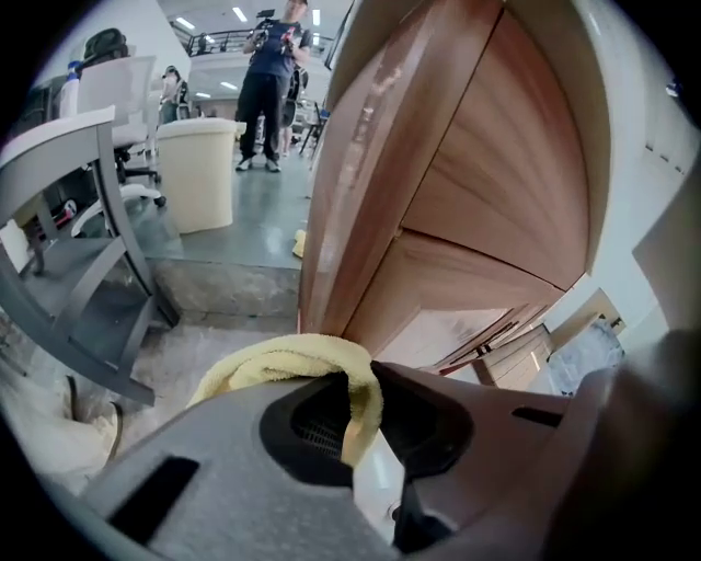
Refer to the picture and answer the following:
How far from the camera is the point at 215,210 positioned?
513mm

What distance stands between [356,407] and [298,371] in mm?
44

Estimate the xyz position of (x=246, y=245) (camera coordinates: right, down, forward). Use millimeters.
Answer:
(-421, -135, 570)

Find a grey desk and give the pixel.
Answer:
(75, 263)

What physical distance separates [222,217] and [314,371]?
0.773m

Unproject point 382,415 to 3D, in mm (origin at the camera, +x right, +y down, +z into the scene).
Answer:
(17, 84, 86)

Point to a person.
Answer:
(268,77)

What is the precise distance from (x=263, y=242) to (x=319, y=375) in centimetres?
66.6

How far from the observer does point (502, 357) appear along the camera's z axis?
814 mm

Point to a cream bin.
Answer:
(198,170)

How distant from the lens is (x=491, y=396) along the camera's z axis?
0.166 feet

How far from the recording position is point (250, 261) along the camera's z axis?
53.0 centimetres

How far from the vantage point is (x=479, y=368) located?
0.778 meters

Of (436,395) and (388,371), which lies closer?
(436,395)

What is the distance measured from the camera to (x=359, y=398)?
87 mm

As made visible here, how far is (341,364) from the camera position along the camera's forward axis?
0.082 metres

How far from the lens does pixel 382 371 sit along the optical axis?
88 mm

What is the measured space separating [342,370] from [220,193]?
0.751 metres

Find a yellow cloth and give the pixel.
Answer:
(284, 355)
